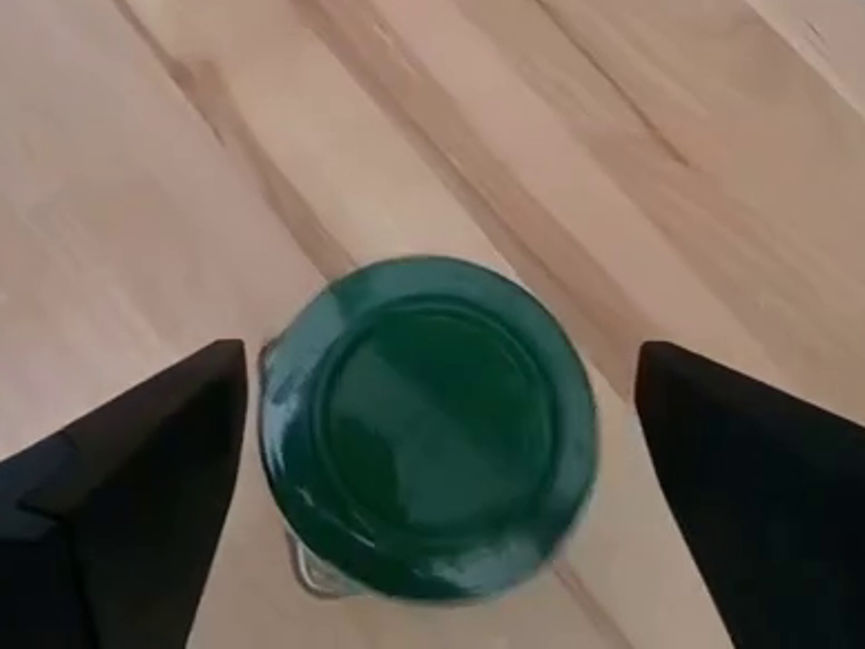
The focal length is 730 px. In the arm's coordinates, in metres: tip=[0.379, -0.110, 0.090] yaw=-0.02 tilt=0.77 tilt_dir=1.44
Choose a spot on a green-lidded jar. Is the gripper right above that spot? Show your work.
Green-lidded jar: pixel (426, 395)
Where the gripper would land: (447, 380)
Offset right in the image ≈ -0.006 m
Offset up in the image ≈ -0.006 m
Image right, in the arm's axes = (cos(yaw), sin(yaw)) = (cos(-0.02), sin(-0.02)) = (1.000, -0.020)
Image up, in the arm's axes = (-sin(yaw), cos(yaw)) = (0.020, 1.000)
Move = offset right * image right + offset up * image up = -0.006 * (1.000, -0.020) + (-0.006) * (0.020, 1.000) = (-0.006, -0.006) m
Goal = tip + move = (0.379, -0.110) + (-0.006, -0.006) = (0.373, -0.116) m
Length of the move = sqrt((-0.006)^2 + (-0.006)^2) = 0.008 m
Lined up (within 0.02 m)? 0.008 < 0.02, so yes
